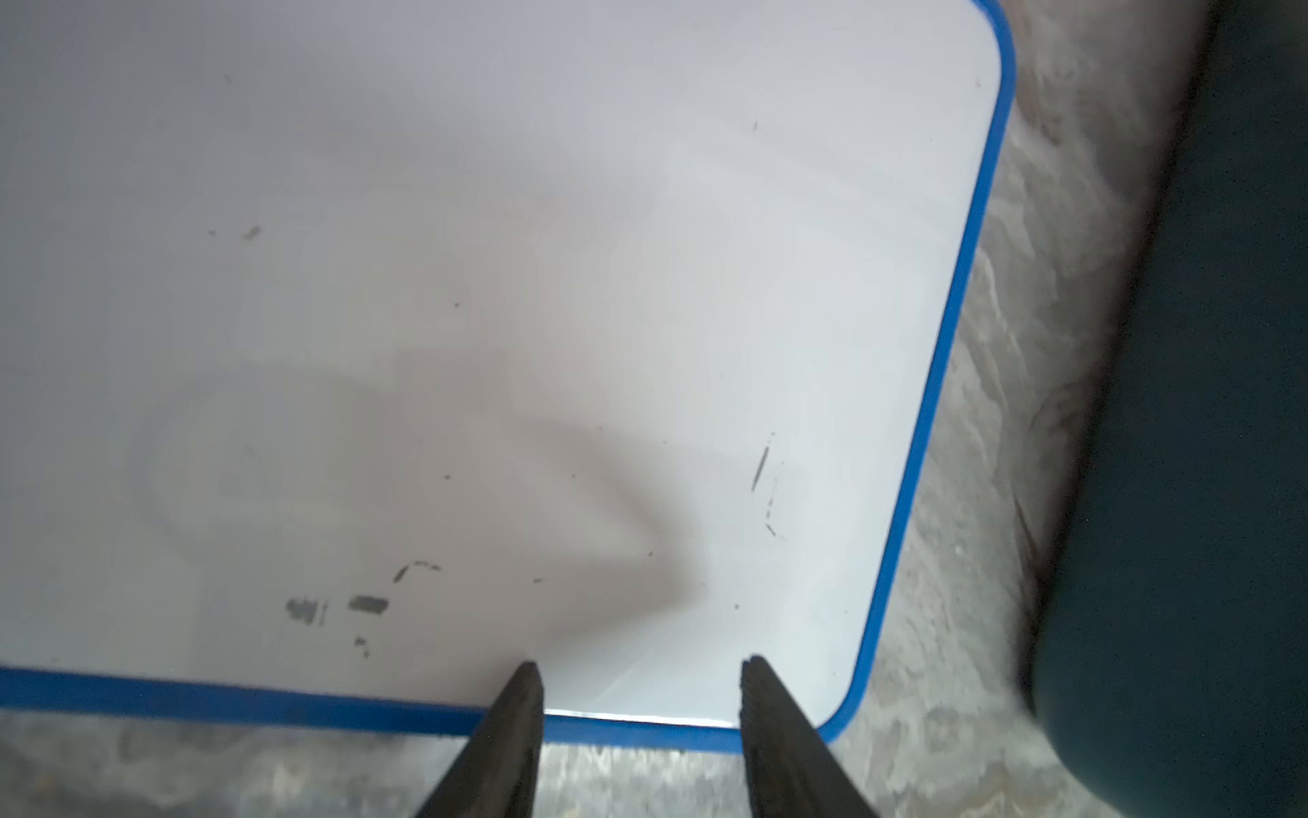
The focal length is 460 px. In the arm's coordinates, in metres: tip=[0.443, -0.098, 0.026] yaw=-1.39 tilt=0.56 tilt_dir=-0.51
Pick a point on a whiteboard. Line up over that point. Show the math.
Whiteboard: pixel (494, 283)
Where the gripper would land: (623, 647)
Gap right in the picture ≈ -0.028 m
Gap up in the picture ≈ 0.075 m
Picture right, in the arm's axes = (cos(yaw), sin(yaw)) = (cos(-1.39), sin(-1.39)) = (0.180, -0.984)
Picture up, in the arm's axes = (-sin(yaw), cos(yaw)) = (0.984, 0.180)
Move = gap right × picture right + gap up × picture up = -0.028 × (0.180, -0.984) + 0.075 × (0.984, 0.180) = (0.069, 0.041) m
New position = tip + move = (0.443, -0.098) + (0.069, 0.041) = (0.512, -0.057) m
Distance to move = √(0.069² + 0.041²) = 0.080 m
Lined up before the move (within 0.02 m)? 0.080 ≥ 0.02, so no
